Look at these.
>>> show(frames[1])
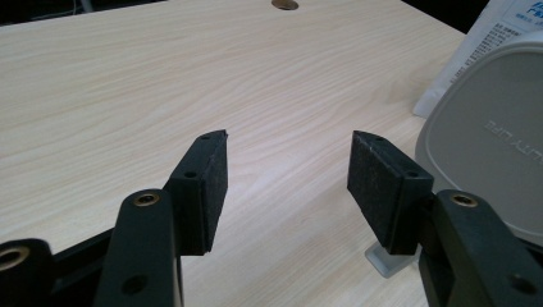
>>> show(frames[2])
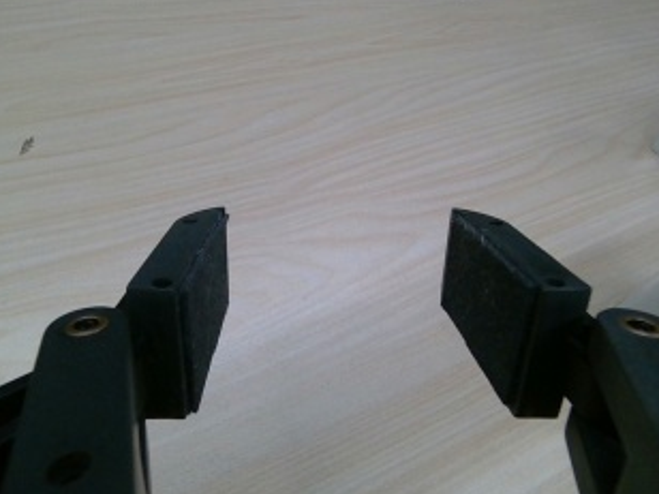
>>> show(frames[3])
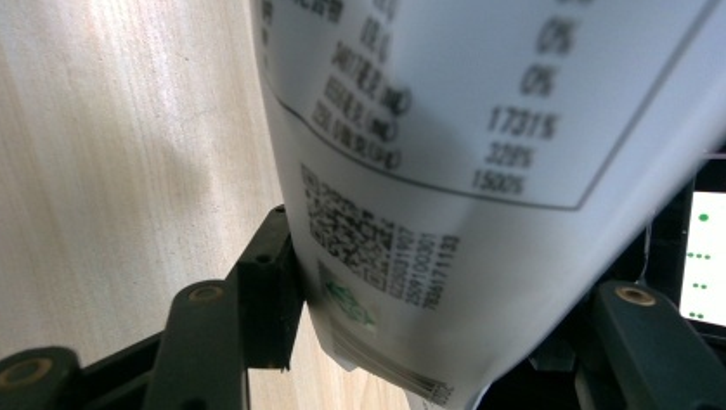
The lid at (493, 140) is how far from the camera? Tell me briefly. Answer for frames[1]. Maybe 0.115m.
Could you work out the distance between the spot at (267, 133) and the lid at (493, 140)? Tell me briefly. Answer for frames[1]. roughly 0.202m
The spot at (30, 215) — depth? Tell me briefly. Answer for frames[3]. The spot at (30, 215) sits about 0.117m away.
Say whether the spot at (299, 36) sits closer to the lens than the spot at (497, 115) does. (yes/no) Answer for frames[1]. no
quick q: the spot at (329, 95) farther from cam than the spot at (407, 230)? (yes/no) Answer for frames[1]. yes
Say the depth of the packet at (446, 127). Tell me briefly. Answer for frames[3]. It's about 0.043m away.
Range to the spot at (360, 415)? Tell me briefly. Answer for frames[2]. Estimated at 0.203m.
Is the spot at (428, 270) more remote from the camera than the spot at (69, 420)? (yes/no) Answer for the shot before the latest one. yes
